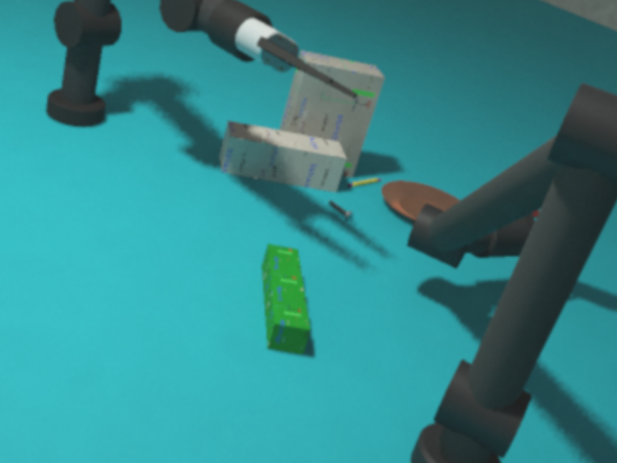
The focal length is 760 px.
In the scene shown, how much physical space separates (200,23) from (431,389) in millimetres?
613

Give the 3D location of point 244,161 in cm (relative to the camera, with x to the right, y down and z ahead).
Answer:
(-11.1, -12.1, 131.5)

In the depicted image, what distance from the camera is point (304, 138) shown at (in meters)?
1.37

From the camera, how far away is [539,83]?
2.60 m

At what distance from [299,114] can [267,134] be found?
7.3 cm

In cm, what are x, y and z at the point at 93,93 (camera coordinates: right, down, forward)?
(-38.1, -24.5, 133.2)

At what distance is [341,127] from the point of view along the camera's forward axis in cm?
139.4

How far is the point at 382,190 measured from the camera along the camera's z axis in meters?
1.39

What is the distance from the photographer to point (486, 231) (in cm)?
90.4

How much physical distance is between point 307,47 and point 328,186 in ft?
3.16

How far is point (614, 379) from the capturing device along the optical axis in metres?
1.08

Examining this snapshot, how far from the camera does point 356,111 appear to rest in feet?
4.54

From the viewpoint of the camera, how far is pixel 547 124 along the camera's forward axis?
7.109 feet

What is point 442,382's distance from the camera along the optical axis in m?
0.96

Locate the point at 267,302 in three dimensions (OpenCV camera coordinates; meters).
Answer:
(-0.053, 0.091, 0.985)
